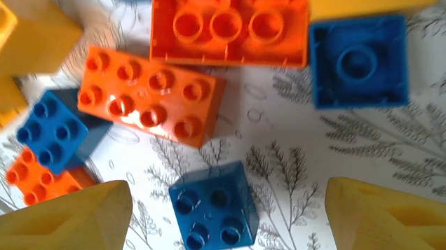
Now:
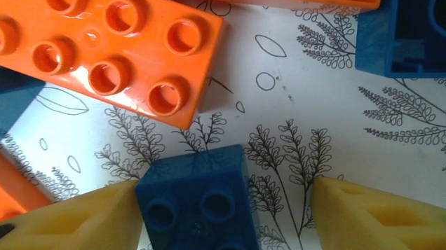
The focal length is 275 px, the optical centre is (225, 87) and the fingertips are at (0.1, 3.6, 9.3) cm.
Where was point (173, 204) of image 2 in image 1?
[191, 199]
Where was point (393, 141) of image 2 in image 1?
[351, 155]
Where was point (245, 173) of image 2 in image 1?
[245, 182]
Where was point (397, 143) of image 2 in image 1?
[354, 156]
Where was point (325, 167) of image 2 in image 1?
[303, 177]
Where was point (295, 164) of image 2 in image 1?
[280, 175]
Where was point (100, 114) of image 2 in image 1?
[147, 143]
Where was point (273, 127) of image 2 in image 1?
[262, 147]
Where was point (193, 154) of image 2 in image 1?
[209, 169]
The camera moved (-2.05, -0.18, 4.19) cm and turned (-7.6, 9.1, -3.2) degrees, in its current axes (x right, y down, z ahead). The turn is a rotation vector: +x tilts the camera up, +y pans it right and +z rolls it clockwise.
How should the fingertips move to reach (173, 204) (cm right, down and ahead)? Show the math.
In image 1: (191, 199)
Lens distortion: small
With the camera's turn undone = (191, 199) rotated by (7.6, -9.1, 3.2) degrees = (143, 158)
Shift in y = 158 - 204 = -46 px
Pixels from centre = 158 - 87 = 71 px
Depth = (focal length * move down - pixels from centre * move ahead) / shift = (275 * (-0.18) - 71 * 4.19) / (-46) = (-49.5 - 297.49) / (-46) = -346.99 / (-46) = 7.5 cm
Right of the camera = (x - centre x) * depth / focal length = (173 - 225) * 7.5 / 275 = -1.4 cm
Down from the camera = (y - centre y) * depth / focal length = (204 - 87) * 7.5 / 275 = 3.2 cm
From the fingertips = (right, down, depth) - fingertips = (-1.4, 3.2, 7.5) - (0.1, 3.6, 9.3) = (-1.5, -0.4, -1.8) cm
Would the fingertips close on that exact spot? maybe
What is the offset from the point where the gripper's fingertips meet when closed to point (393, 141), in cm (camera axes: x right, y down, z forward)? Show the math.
In image 1: (351, 155)
Lens distortion: small
With the camera's turn undone = (351, 155) rotated by (7.6, -9.1, 3.2) degrees = (296, 120)
Shift in x = 296 - 393 = -97 px
Pixels from centre = 296 - 225 = 71 px
Depth = (focal length * move right - pixels from centre * move ahead) / shift = (275 * (-2.05) - 71 * 4.19) / (-97) = (-563.75 - 297.49) / (-97) = -861.24 / (-97) = 8.9 cm
Right of the camera = (x - centre x) * depth / focal length = (393 - 225) * 8.9 / 275 = 5.4 cm
Down from the camera = (y - centre y) * depth / focal length = (141 - 87) * 8.9 / 275 = 1.7 cm
From the fingertips = (right, down, depth) - fingertips = (5.4, 1.7, 8.9) - (0.1, 3.6, 9.3) = (5.3, -1.9, -0.4) cm
Would the fingertips close on that exact spot? no
